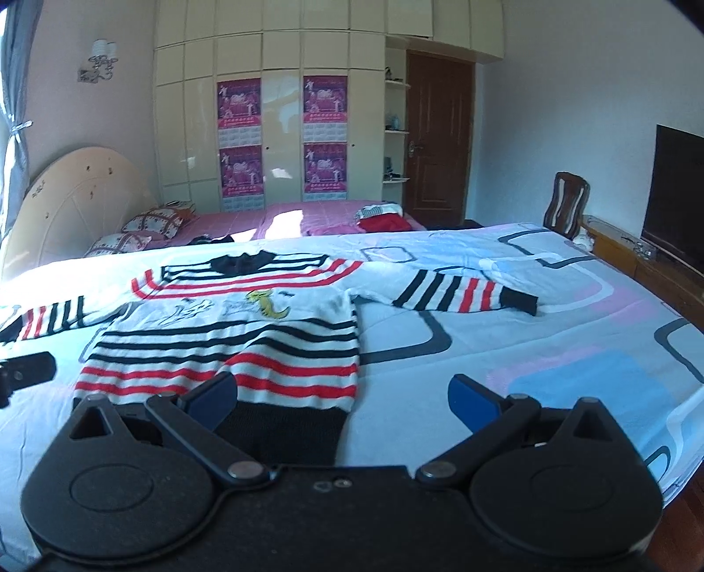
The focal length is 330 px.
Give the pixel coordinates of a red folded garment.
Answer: x=385, y=222
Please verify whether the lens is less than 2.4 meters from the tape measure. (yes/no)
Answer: not found
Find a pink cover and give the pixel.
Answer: x=304, y=218
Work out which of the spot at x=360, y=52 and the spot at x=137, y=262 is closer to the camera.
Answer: spot at x=137, y=262
